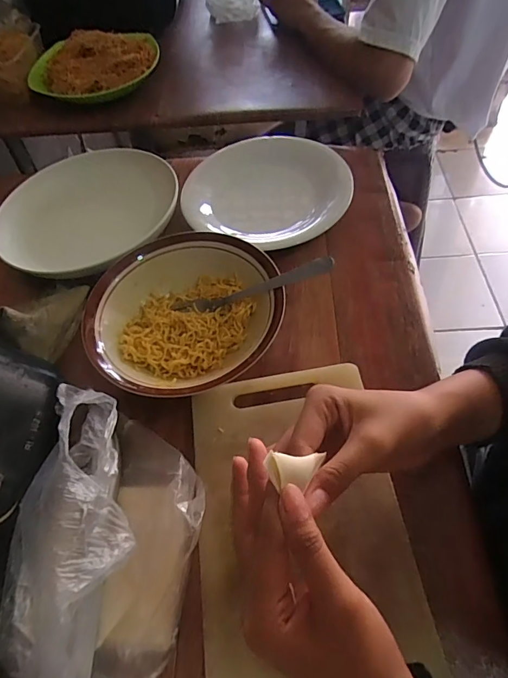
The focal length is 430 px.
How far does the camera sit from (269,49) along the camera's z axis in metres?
0.808

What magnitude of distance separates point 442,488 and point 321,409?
137 millimetres

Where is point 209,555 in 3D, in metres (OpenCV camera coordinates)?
(-0.031, 0.154, 0.307)

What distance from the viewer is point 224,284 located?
42.1 cm

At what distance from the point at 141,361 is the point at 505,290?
4.565 feet

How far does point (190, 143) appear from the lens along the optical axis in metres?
0.738

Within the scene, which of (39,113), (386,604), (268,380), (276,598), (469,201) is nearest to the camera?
(276,598)

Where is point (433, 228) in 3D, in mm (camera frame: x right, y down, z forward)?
(710, -436, 1703)

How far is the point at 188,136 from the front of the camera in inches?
28.70

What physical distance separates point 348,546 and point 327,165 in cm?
41.2

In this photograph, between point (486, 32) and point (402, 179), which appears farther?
point (402, 179)

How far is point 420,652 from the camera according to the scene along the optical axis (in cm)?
27.1

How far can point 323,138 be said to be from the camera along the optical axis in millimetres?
960

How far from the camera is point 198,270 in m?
0.434

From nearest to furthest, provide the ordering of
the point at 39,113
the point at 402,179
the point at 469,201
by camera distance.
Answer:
the point at 39,113 < the point at 402,179 < the point at 469,201

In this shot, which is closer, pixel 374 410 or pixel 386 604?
pixel 374 410

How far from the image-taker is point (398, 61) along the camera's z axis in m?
0.662

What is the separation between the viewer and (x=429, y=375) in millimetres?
380

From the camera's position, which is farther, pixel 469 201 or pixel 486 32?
pixel 469 201

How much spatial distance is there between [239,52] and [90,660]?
3.022 ft

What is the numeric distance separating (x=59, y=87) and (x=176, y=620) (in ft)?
2.525

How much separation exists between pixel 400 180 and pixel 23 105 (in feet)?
2.843

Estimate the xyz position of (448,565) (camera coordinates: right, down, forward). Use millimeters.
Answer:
(137, 159, 303)
